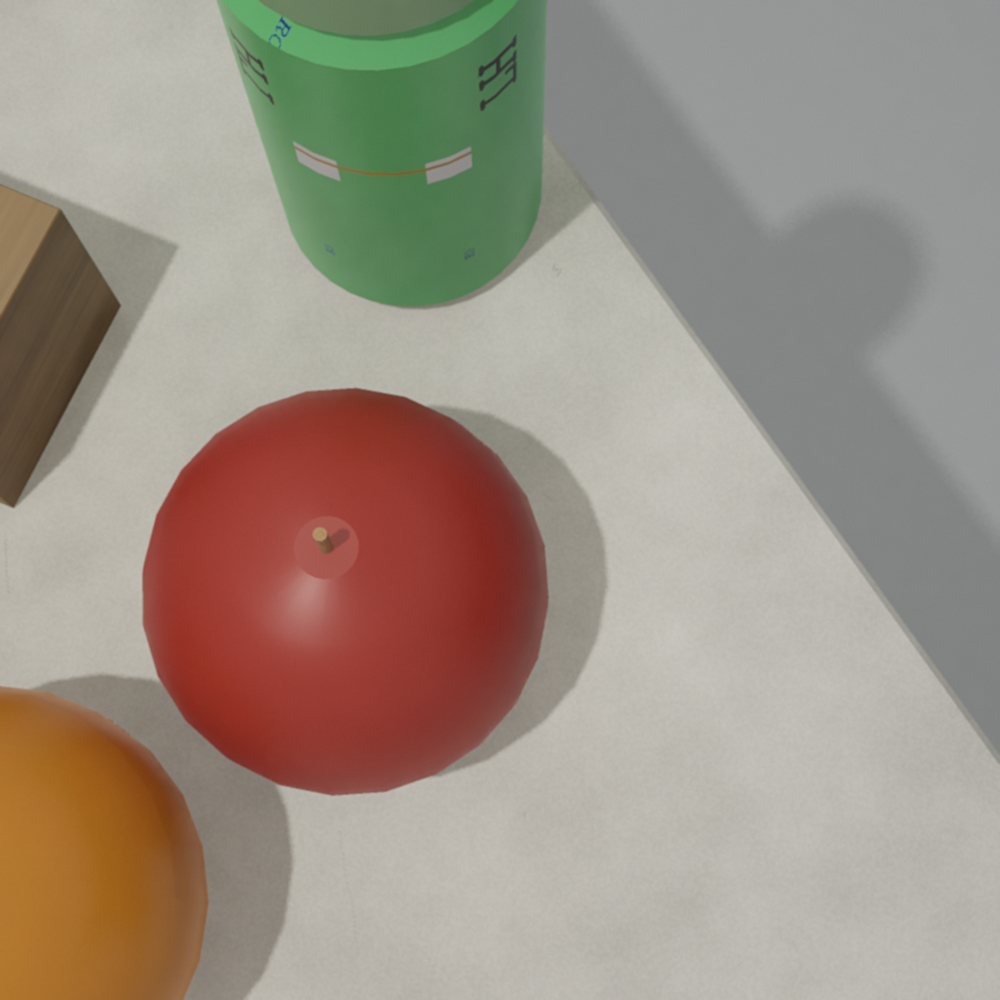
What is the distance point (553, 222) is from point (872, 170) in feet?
2.416

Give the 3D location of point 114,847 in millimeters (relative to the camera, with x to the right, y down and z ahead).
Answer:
(-69, 62, 300)

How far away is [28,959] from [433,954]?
0.324 ft

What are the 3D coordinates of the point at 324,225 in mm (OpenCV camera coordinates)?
(-37, -58, 357)

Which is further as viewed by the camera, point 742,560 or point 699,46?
point 699,46

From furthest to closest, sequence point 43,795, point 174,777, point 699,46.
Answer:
point 699,46, point 174,777, point 43,795

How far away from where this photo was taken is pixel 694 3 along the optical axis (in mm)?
1118

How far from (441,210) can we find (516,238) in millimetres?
43

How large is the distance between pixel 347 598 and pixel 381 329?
0.358ft

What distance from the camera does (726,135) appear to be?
1.093 meters

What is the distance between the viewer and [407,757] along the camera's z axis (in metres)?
0.316

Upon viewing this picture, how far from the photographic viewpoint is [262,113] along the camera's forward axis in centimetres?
32.4

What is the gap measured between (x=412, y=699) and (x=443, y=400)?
0.334 ft

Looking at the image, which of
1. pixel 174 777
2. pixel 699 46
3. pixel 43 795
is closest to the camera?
pixel 43 795

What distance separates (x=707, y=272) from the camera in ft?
3.507

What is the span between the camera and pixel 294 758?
1.030ft

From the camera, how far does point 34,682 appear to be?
0.374 metres

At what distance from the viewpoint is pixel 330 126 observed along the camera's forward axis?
30.7 cm

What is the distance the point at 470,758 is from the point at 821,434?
70.9 cm

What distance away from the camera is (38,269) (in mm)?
346

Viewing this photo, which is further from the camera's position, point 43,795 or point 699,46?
point 699,46

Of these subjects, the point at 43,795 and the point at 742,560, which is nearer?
the point at 43,795

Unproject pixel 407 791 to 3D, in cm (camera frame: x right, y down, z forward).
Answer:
(-2.0, 6.4, 36.7)
